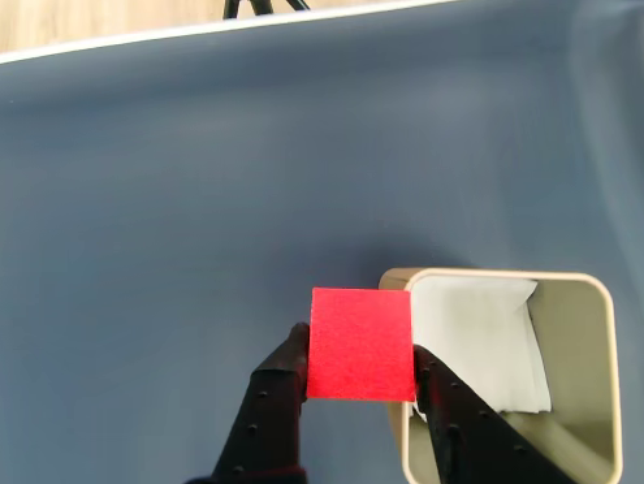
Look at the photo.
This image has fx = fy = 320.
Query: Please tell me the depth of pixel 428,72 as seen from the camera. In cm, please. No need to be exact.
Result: Roughly 23 cm from the viewpoint.
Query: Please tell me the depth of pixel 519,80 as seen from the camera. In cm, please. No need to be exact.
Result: Roughly 24 cm from the viewpoint.
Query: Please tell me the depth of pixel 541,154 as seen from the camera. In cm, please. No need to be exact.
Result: Roughly 24 cm from the viewpoint.
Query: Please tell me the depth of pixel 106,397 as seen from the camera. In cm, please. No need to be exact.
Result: Roughly 24 cm from the viewpoint.
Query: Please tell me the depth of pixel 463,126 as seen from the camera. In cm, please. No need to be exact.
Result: Roughly 24 cm from the viewpoint.
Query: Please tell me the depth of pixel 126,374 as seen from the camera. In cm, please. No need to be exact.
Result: Roughly 24 cm from the viewpoint.
